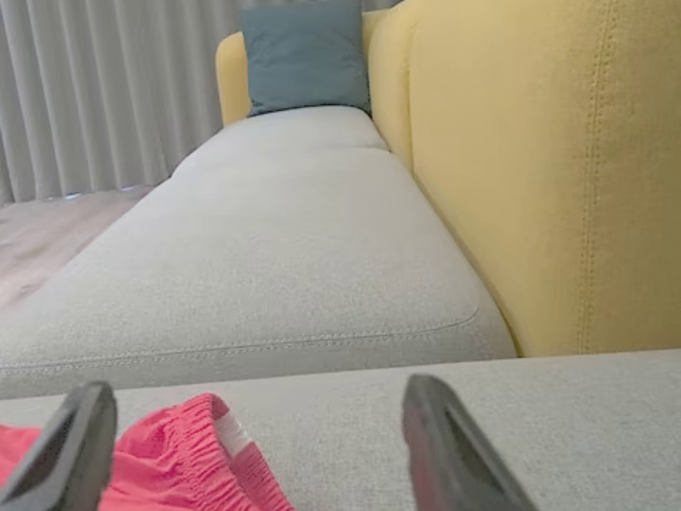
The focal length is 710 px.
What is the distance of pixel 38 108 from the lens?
12.164ft

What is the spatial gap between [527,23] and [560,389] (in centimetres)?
38.0

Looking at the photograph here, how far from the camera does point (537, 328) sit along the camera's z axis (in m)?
0.676

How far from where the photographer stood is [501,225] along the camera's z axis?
763 millimetres

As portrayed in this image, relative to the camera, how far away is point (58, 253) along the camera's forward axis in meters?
2.536

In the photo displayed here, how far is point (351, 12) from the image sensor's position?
2849mm

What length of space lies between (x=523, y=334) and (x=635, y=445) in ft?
1.156

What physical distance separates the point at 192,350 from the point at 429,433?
0.585 m

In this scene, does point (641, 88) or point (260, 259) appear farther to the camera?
point (260, 259)

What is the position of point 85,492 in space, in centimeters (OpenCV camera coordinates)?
(-3.3, 3.1, 8.6)

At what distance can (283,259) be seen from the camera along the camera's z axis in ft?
2.620

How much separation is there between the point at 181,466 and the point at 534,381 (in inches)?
9.72

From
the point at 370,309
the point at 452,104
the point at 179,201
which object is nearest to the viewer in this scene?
the point at 370,309

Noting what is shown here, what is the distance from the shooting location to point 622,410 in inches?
15.62

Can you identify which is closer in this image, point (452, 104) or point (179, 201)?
point (452, 104)

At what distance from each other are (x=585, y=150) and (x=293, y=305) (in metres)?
0.287

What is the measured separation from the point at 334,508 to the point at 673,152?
15.57 inches

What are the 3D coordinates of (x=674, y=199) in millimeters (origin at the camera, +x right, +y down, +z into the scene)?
(247, -39, 572)

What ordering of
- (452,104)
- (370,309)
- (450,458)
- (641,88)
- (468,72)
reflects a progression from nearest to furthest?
(450,458), (641,88), (370,309), (468,72), (452,104)

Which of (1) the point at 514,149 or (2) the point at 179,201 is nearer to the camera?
(1) the point at 514,149

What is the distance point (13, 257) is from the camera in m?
2.529

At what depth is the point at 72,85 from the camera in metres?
3.695

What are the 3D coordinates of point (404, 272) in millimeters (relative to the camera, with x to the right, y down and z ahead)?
(66, 19, 766)
